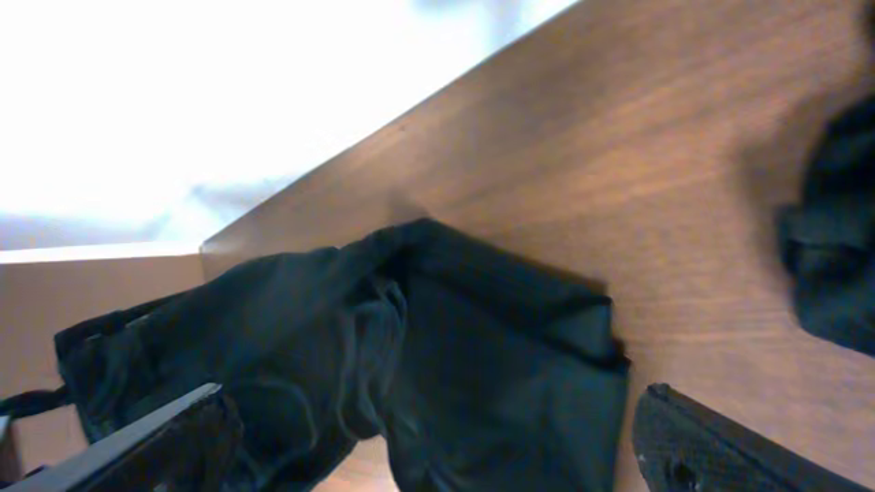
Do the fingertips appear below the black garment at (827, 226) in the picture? yes
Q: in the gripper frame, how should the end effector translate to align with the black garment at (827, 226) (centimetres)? 16.6 to the right; 0.1 up
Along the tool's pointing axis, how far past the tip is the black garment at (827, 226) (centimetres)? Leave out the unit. 10.2
